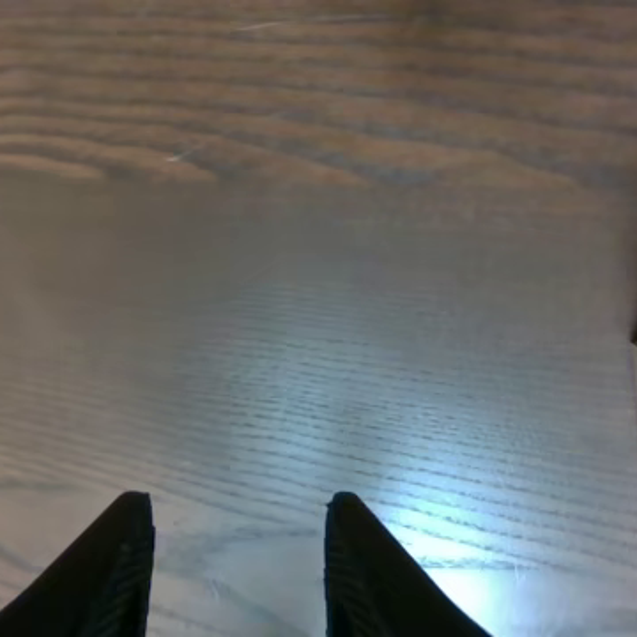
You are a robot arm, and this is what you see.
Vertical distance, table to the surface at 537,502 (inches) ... 0.0
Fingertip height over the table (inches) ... 7.7
